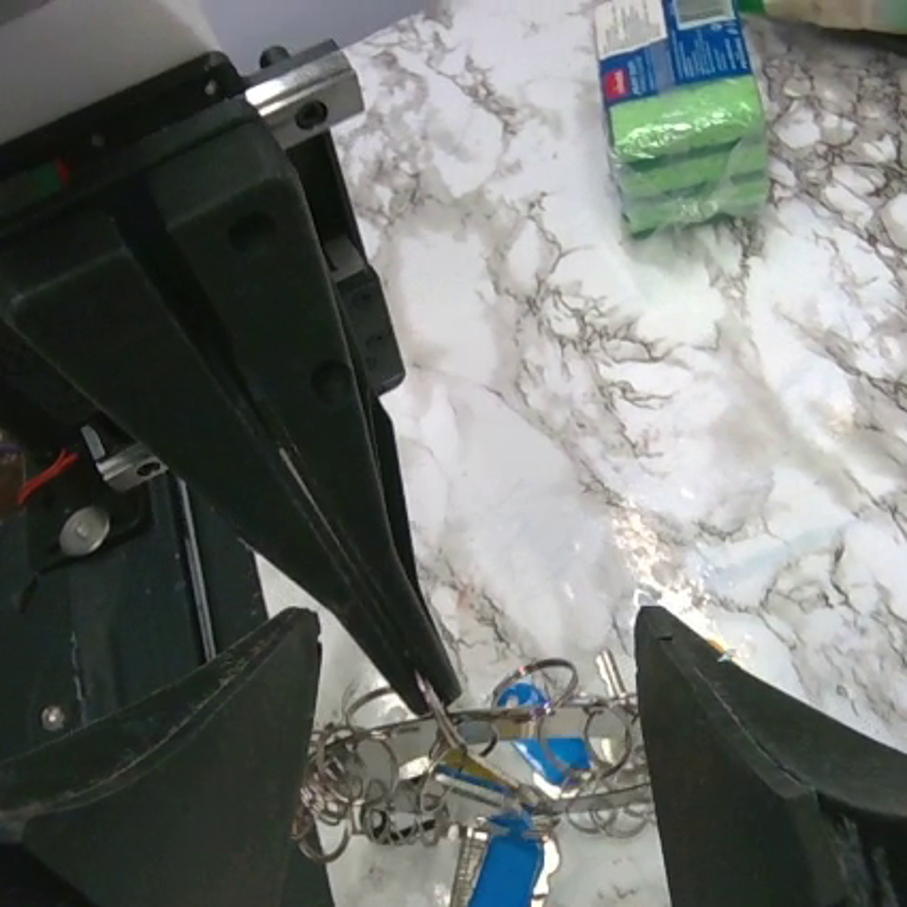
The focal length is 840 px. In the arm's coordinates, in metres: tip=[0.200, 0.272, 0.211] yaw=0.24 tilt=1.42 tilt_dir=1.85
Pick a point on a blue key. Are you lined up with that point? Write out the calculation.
Blue key: pixel (513, 863)
Spot straight below the gripper: (615, 834)
Gap right in the picture: about -0.039 m
Gap up in the picture: about -0.009 m
Picture right, in the arm's axes = (cos(yaw), sin(yaw)) = (cos(0.24), sin(0.24)) = (0.971, 0.238)
Picture up, in the arm's axes = (-sin(yaw), cos(yaw)) = (-0.238, 0.971)
Move = gap right * picture right + gap up * picture up = -0.039 * (0.971, 0.238) + (-0.009) * (-0.238, 0.971) = (-0.036, -0.018) m
Target = tip + move = (0.200, 0.272) + (-0.036, -0.018) = (0.164, 0.254) m
Length of the move = sqrt((-0.036)^2 + (-0.018)^2) = 0.040 m
Lined up (within 0.02 m)? 0.040 >= 0.02, so no
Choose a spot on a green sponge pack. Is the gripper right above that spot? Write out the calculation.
Green sponge pack: pixel (679, 86)
Spot straight below the gripper: (615, 834)
Gap right in the picture: about 0.066 m
Gap up in the picture: about 0.332 m
Picture right, in the arm's axes = (cos(yaw), sin(yaw)) = (cos(0.24), sin(0.24)) = (0.971, 0.238)
Picture up, in the arm's axes = (-sin(yaw), cos(yaw)) = (-0.238, 0.971)
Move = gap right * picture right + gap up * picture up = 0.066 * (0.971, 0.238) + 0.332 * (-0.238, 0.971) = (-0.015, 0.338) m
Target = tip + move = (0.200, 0.272) + (-0.015, 0.338) = (0.185, 0.610) m
Length of the move = sqrt((-0.015)^2 + 0.338^2) = 0.338 m
Lined up (within 0.02 m)? 0.338 >= 0.02, so no
